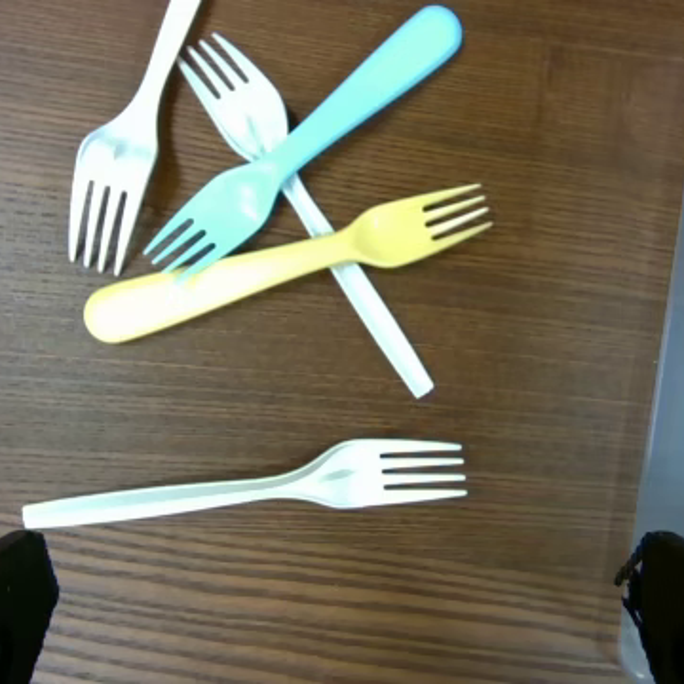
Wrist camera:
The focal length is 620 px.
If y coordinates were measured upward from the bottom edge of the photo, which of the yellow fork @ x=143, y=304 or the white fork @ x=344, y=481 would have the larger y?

the yellow fork

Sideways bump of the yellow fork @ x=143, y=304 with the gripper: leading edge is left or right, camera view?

left

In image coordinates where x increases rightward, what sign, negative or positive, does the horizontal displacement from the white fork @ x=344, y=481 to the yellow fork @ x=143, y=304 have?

negative

